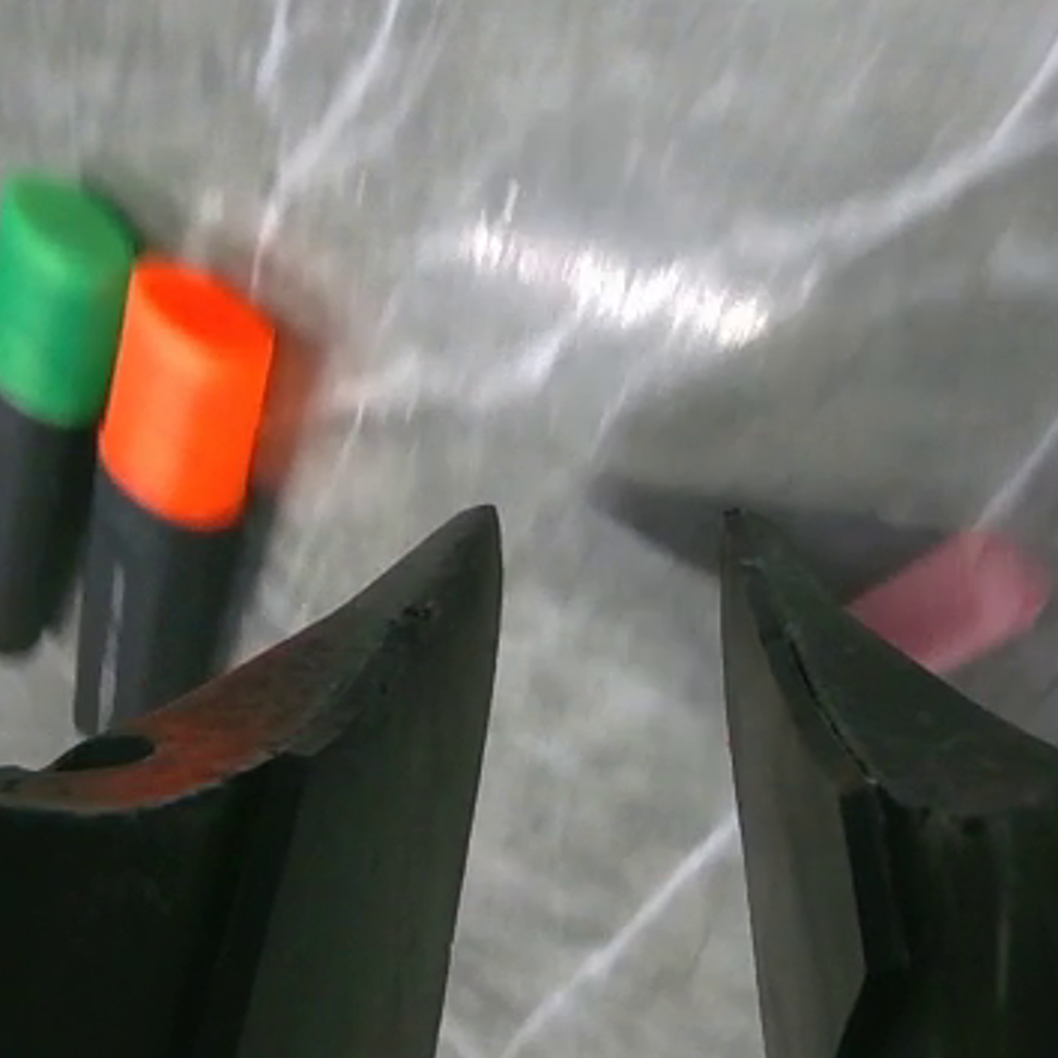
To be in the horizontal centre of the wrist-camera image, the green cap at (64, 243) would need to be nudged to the right.
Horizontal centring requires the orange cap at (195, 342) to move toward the right.
